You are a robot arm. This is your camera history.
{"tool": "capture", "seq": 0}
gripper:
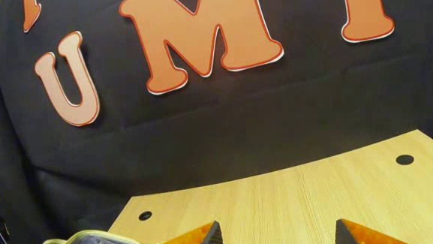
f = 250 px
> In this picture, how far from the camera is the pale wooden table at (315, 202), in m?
0.542
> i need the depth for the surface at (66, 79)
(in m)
0.637
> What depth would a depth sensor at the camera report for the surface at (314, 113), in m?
0.619
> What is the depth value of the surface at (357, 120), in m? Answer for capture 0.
0.613
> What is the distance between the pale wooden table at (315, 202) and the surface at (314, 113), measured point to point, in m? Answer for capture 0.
0.274
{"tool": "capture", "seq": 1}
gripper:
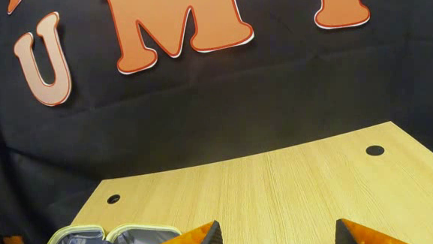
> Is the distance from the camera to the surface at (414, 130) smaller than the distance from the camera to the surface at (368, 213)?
no
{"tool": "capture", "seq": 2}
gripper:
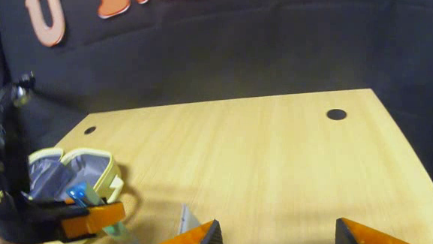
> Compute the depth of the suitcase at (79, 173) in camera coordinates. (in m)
0.598
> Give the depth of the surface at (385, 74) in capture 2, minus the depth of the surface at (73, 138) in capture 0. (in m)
-0.172
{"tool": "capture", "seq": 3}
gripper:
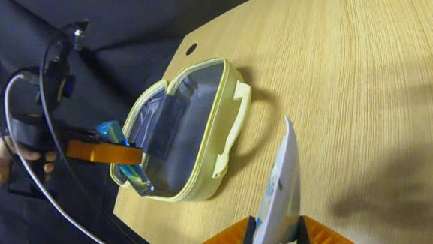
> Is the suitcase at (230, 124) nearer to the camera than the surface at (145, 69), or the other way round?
suitcase at (230, 124)
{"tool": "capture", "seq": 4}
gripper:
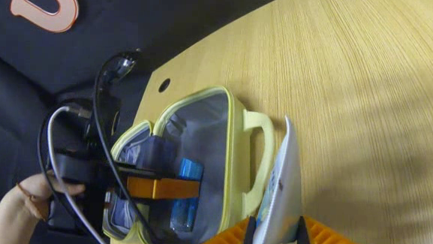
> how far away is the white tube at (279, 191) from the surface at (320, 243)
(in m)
0.039
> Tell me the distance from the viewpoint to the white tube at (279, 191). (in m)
0.113
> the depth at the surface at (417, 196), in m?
0.185
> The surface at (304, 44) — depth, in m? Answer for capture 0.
0.526
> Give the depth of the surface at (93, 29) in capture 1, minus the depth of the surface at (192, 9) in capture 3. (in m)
-0.181
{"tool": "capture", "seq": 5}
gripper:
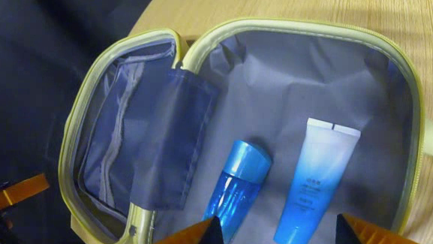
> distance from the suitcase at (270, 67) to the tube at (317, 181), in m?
0.145
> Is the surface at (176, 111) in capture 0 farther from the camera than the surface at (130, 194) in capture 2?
yes
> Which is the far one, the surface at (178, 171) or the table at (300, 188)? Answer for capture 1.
surface at (178, 171)
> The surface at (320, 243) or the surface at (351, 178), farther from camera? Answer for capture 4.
surface at (351, 178)
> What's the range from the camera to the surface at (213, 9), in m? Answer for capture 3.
0.715
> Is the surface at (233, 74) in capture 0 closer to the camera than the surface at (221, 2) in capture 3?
yes
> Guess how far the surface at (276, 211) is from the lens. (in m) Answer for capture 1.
0.506
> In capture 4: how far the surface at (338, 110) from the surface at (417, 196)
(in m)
0.178
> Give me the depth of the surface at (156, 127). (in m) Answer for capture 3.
0.512
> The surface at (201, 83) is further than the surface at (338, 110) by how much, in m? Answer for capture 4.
0.288
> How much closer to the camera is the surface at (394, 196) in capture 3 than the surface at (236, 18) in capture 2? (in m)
0.380
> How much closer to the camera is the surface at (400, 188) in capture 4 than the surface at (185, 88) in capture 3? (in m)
0.364
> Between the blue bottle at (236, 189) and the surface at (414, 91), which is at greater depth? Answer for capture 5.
blue bottle at (236, 189)
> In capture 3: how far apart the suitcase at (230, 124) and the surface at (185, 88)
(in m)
0.228
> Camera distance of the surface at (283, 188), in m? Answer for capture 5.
0.212
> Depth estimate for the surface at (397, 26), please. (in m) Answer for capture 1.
0.480
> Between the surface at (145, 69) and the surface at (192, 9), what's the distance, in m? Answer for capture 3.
0.431
